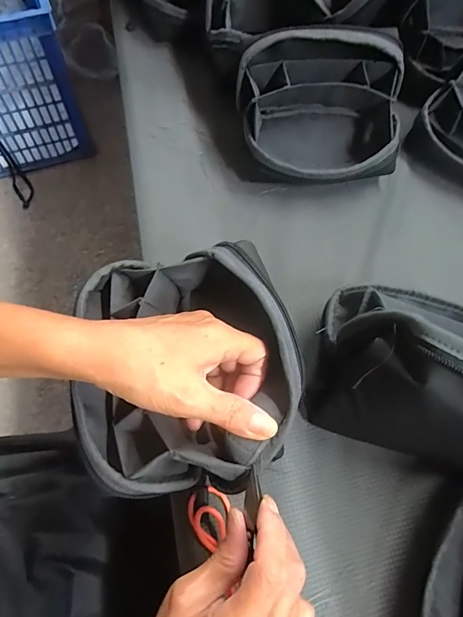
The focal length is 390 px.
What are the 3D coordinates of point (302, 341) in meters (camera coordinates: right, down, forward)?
(0.064, 0.030, 0.357)

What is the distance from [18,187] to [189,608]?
1701 mm

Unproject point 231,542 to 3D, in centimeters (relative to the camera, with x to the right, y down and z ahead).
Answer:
(0.0, 13.1, 21.8)

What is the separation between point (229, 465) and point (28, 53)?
5.040 ft

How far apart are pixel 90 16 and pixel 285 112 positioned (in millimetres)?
1798

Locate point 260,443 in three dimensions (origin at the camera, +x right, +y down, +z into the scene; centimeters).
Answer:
(1.7, 7.8, 22.5)

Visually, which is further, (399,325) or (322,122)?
(322,122)

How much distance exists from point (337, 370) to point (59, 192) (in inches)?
60.11

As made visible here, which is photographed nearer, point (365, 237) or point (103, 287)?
point (103, 287)

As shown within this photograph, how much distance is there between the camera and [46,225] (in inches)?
58.29

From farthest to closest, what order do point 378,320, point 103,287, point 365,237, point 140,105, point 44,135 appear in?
point 44,135
point 140,105
point 365,237
point 103,287
point 378,320

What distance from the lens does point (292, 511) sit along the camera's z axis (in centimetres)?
29.5

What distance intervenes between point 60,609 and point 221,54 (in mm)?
581

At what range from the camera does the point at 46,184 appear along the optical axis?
1.524 metres

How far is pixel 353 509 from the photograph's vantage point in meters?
0.297

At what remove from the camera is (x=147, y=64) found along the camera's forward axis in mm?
545

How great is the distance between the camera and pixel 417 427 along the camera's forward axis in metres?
0.245

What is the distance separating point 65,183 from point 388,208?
141.6cm

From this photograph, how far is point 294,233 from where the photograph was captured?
1.375 feet

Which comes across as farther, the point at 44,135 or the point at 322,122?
the point at 44,135

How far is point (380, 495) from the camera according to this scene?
302mm

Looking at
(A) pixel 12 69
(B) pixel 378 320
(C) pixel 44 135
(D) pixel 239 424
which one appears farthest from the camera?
(C) pixel 44 135

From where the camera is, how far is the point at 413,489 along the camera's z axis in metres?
0.304
